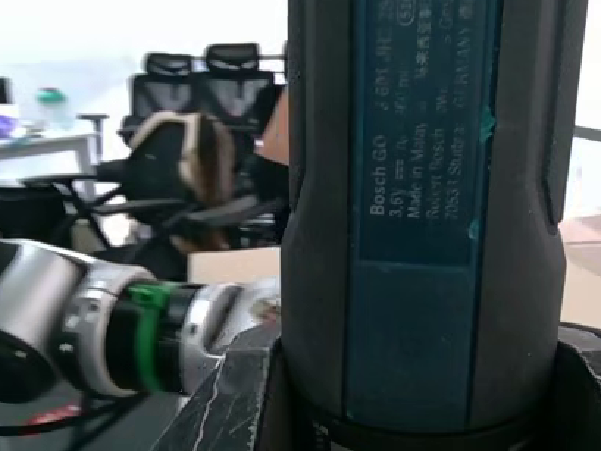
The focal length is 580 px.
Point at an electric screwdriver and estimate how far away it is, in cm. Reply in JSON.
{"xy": [437, 31], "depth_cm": 6.0}
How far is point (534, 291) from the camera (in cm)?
6.8
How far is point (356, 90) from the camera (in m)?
0.063
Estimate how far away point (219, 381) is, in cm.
7.2
